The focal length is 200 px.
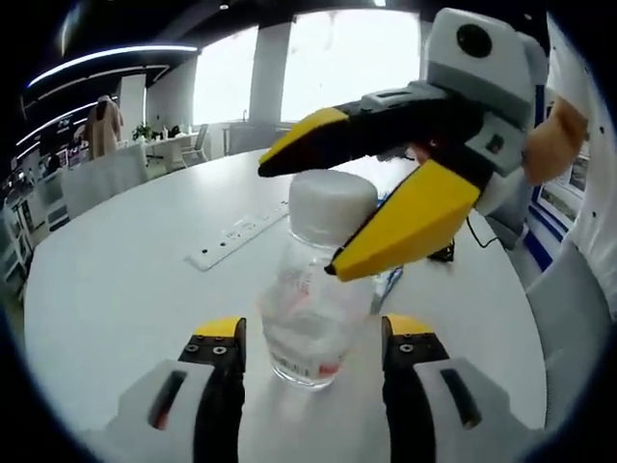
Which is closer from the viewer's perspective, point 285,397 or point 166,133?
point 285,397

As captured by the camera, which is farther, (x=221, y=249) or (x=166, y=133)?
(x=166, y=133)

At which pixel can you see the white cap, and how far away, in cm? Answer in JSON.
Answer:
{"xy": [332, 201], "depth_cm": 6.1}

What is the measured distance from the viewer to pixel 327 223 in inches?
2.56

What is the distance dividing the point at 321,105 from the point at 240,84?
5.159 ft

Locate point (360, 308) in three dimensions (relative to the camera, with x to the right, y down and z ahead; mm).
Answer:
(21, 35, 84)

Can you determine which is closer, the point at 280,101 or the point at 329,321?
the point at 329,321

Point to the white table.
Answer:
(116,279)

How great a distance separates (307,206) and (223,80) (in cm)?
405.8

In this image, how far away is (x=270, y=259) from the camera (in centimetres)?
29.7

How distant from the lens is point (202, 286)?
23.2 cm

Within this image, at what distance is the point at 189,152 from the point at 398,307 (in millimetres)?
2946

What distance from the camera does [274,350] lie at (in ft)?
0.33

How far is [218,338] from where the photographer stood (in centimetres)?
7.9

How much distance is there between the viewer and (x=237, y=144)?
1.93 meters

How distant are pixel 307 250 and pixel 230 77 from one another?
12.860 feet

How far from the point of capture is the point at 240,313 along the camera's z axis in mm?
209

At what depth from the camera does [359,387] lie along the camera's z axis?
0.14 metres

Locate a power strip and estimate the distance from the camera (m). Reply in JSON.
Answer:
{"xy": [236, 231], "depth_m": 0.351}

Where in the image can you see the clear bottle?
[313, 309]

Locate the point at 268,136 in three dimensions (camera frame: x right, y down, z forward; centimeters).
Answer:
(-50.0, -101.8, 202.3)
